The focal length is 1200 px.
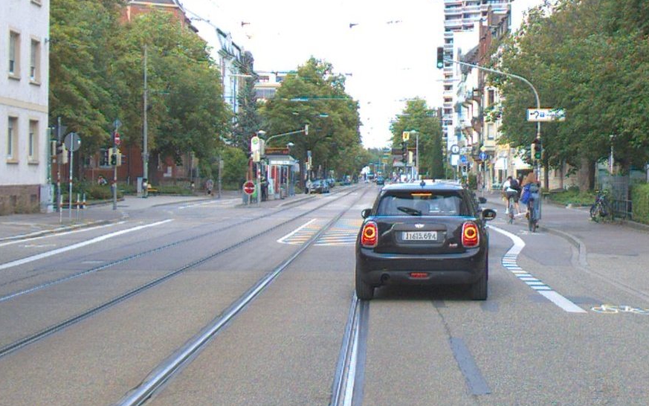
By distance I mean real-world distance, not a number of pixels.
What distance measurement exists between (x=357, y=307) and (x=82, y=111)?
56.9 m

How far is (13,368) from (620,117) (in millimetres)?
25032

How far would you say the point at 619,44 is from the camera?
32.9 meters

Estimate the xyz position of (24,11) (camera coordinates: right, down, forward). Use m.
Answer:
(-11.42, -7.00, 46.74)

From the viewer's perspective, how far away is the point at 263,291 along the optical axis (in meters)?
16.8

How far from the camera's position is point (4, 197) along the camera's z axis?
146ft

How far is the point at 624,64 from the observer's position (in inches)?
1273

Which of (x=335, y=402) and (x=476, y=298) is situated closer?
(x=335, y=402)

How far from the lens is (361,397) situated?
8.61m

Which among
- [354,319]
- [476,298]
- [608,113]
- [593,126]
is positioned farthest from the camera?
[593,126]

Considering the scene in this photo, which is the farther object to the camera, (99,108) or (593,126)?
(99,108)

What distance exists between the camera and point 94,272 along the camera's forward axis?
20766 millimetres

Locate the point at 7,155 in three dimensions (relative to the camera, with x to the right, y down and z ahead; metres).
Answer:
(-11.52, -1.65, 44.70)

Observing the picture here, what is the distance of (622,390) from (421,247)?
6096 millimetres

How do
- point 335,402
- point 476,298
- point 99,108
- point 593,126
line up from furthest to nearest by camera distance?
point 99,108
point 593,126
point 476,298
point 335,402

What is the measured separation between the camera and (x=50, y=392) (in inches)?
344

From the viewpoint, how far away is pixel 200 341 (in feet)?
38.2

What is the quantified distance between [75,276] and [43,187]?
30.5 metres

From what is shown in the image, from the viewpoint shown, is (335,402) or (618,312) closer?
(335,402)

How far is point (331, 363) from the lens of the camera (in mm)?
10190

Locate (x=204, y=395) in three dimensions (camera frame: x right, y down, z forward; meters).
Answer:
(-0.85, 1.30, 8.68)

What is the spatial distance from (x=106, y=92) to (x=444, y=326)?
6845cm

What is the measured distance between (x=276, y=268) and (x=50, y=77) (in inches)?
1575
